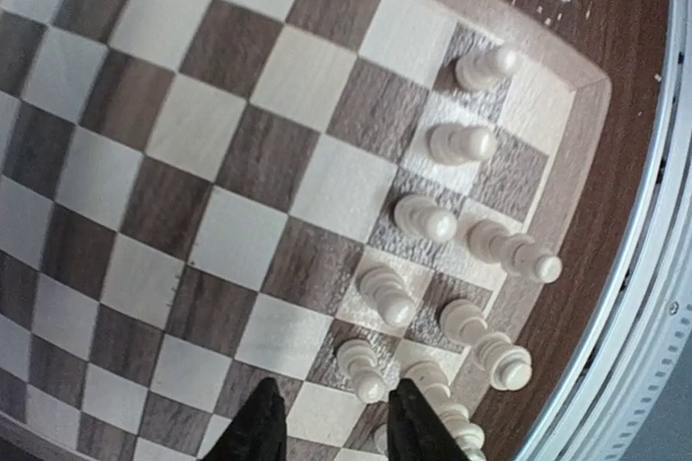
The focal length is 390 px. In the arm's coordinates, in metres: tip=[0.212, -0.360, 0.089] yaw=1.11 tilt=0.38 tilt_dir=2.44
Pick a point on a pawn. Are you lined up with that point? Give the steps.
Pawn: pixel (421, 217)
Going straight down, the gripper lands at: (325, 327)
Gap right in the picture: about 0.027 m
Gap up in the picture: about 0.044 m
Picture right, in the arm's axes = (cos(yaw), sin(yaw)) = (cos(1.11), sin(1.11)) = (0.445, 0.896)
Picture up, in the arm's axes = (-sin(yaw), cos(yaw)) = (-0.896, 0.445)
Move = gap right * picture right + gap up * picture up = 0.027 * (0.445, 0.896) + 0.044 * (-0.896, 0.445) = (-0.027, 0.044) m
Target = tip + move = (0.212, -0.360) + (-0.027, 0.044) = (0.185, -0.316) m
Length of the move = sqrt((-0.027)^2 + 0.044^2) = 0.052 m
Lined up (within 0.02 m)? 0.052 >= 0.02, so no
